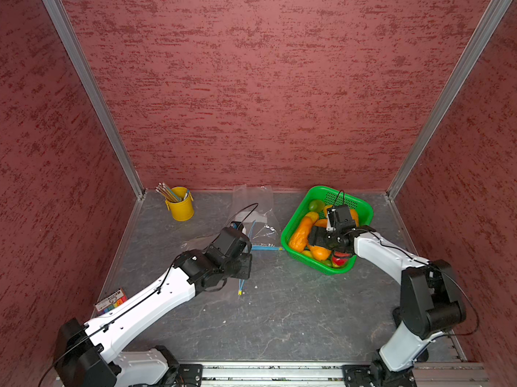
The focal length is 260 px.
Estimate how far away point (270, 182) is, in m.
1.224
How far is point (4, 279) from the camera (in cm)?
59.1
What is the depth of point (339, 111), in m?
0.953
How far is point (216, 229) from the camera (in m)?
1.090
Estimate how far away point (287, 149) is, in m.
1.072
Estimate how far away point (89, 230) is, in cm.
90.0
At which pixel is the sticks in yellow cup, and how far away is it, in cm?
(161, 188), 99.8 cm
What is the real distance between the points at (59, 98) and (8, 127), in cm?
20.9
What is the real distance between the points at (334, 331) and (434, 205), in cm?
60.1
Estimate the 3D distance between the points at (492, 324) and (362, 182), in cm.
68.3
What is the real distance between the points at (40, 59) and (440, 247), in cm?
136.7
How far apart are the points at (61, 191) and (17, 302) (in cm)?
31.1
